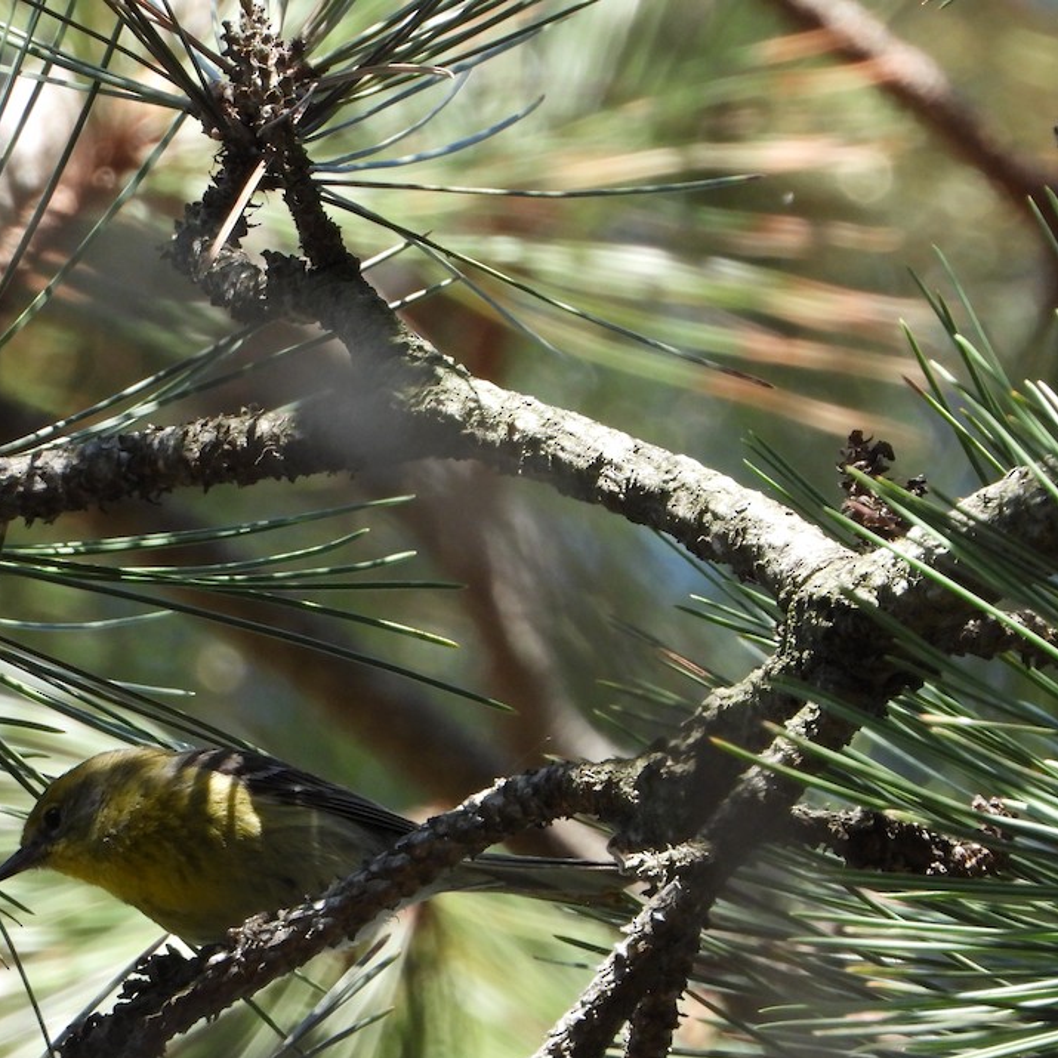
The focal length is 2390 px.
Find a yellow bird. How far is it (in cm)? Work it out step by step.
Pixel: (240, 842)
Endpoints: (27, 820), (623, 879)
Size in the image = sqrt((623 - 27)^2 + (879 - 820)^2) = 599 px
True size ≈ 11.8 cm
Depth = focal length * true size / size in the image = 2390 * 11.8 / 599 = 47.1 cm
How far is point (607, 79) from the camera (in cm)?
52.6
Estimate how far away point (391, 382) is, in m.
0.312
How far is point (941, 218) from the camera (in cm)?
59.8
